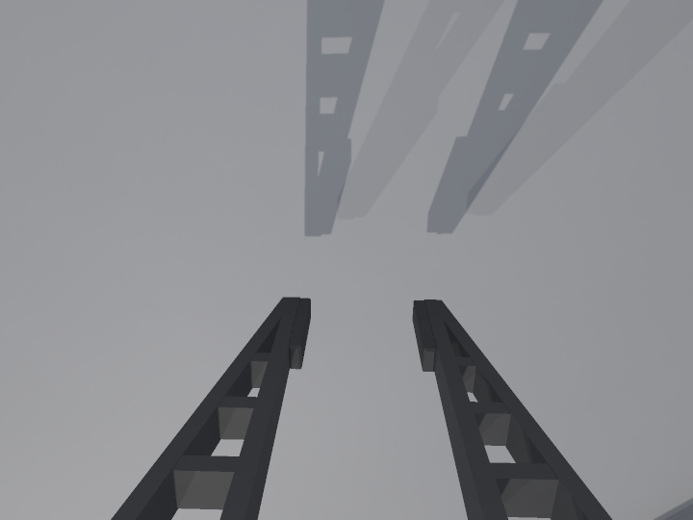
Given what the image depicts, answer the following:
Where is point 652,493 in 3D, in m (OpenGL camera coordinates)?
(0.095, -0.073, -0.164)

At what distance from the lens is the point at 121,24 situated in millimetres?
115

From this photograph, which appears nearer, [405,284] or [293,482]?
[405,284]

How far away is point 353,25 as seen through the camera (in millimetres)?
116

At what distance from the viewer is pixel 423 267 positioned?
0.136m

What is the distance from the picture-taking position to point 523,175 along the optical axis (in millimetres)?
128

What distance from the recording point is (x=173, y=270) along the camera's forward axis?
0.446ft

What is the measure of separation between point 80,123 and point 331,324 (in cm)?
7.8

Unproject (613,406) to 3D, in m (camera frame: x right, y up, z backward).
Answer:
(0.077, -0.042, -0.153)

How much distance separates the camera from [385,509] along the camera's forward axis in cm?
16.6

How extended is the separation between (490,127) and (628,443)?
105mm

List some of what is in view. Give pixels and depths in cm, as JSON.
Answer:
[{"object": "tray", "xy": [354, 213], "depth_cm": 13.1}]

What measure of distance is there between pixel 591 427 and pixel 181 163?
13.6 centimetres

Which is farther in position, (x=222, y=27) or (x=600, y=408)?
(x=600, y=408)

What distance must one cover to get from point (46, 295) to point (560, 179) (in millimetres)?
134

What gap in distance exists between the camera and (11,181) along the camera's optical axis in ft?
0.418

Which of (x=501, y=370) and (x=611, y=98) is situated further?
(x=501, y=370)

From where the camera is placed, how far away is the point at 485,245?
0.134 metres
